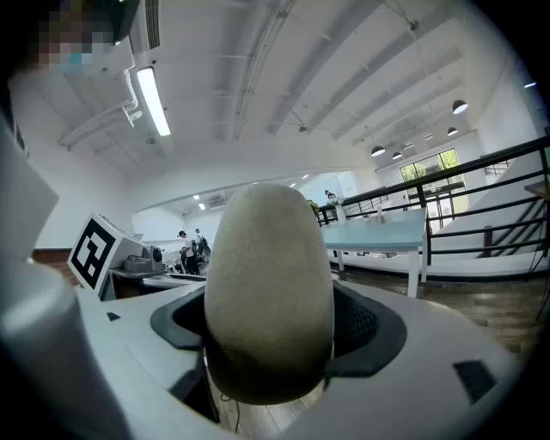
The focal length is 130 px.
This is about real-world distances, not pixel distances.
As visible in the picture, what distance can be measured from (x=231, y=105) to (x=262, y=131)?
1.395m

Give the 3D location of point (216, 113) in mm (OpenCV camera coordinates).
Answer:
(-1193, -2109, 2111)

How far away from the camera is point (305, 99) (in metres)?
2.482

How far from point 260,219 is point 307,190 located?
19.031 feet

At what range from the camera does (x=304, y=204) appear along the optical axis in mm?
98

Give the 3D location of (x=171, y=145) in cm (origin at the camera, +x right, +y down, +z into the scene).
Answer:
(-218.3, -151.2, 211.7)

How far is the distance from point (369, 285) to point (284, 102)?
3767 millimetres

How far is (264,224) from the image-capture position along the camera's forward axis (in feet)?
0.283

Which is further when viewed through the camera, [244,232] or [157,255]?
[157,255]

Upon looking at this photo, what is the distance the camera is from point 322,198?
5.696 m

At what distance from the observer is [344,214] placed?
1388 millimetres

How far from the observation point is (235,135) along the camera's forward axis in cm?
281.1

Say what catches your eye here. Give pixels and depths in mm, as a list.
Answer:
- pouch [268,283]: 75 mm

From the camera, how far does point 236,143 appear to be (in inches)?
119.49

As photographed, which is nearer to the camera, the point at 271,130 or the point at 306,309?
the point at 306,309

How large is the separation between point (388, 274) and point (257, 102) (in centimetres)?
370.3

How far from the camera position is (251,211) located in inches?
3.48

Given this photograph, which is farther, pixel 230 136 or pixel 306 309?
pixel 230 136
